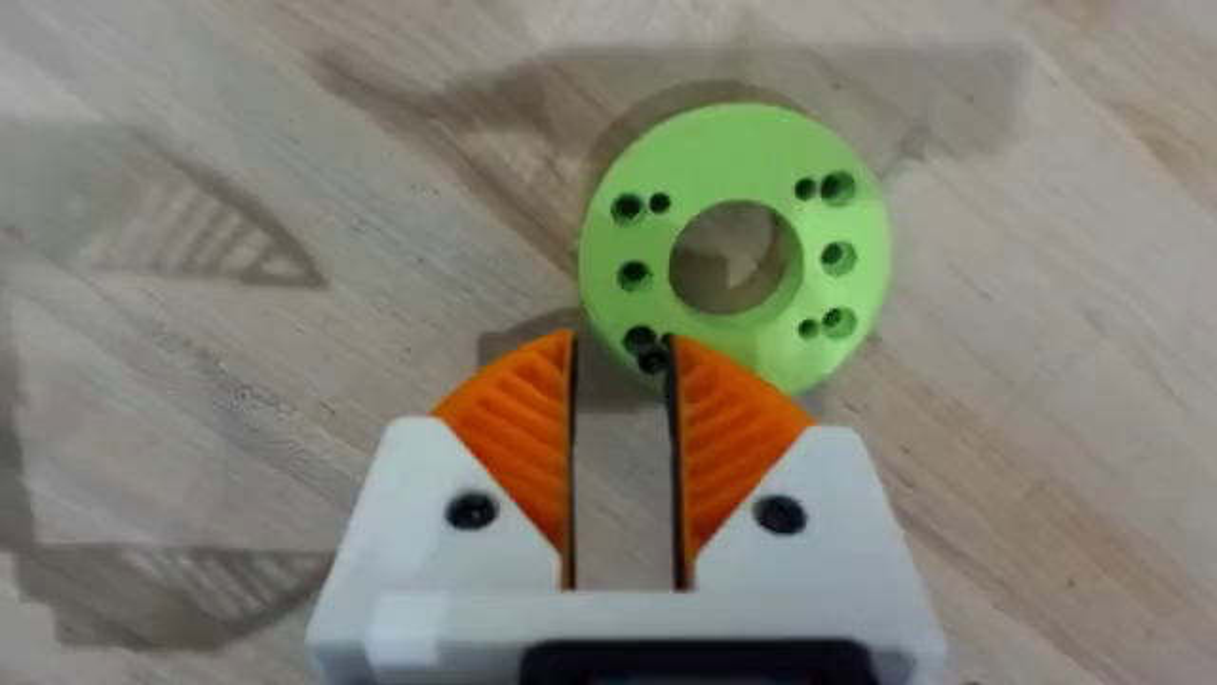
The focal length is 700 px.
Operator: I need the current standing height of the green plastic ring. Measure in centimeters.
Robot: 1.9 centimeters.
